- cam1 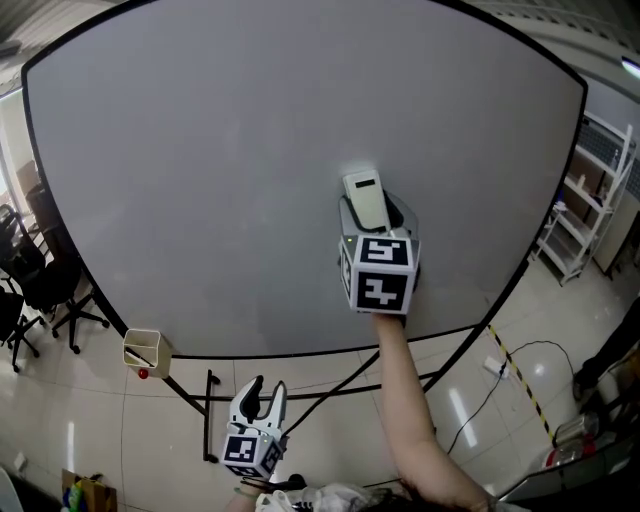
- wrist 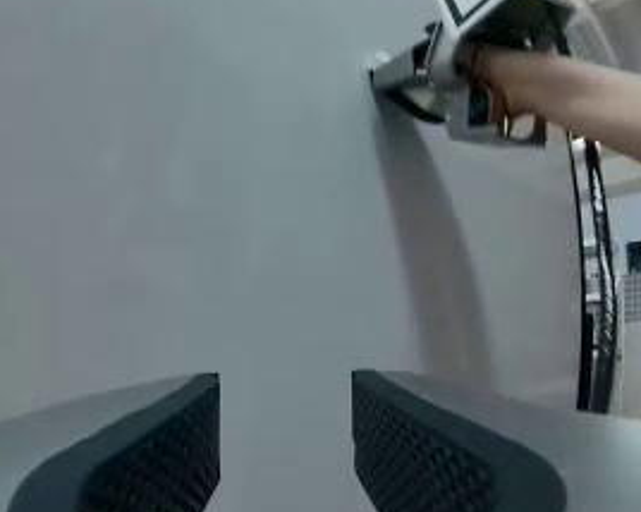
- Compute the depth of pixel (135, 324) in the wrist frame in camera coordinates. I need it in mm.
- It's about 232 mm away.
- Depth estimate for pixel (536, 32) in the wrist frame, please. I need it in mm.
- 234 mm.
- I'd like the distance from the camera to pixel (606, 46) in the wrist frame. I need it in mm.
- I'd estimate 1588 mm.
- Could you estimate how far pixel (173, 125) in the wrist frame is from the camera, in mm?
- 253 mm or so.
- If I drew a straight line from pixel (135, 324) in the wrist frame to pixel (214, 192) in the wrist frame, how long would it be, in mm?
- Approximately 113 mm.
